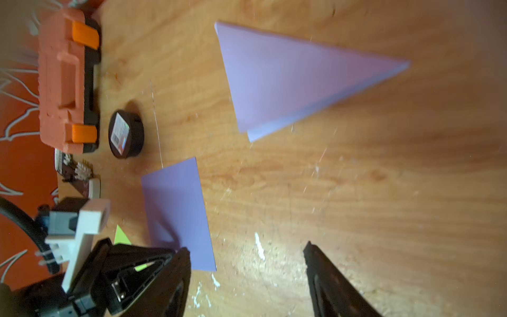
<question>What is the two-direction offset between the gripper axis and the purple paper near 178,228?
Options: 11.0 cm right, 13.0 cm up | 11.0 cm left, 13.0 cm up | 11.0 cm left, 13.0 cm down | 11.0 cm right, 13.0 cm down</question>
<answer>11.0 cm left, 13.0 cm down</answer>
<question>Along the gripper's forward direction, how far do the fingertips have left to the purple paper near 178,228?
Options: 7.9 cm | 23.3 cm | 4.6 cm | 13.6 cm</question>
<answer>13.6 cm</answer>
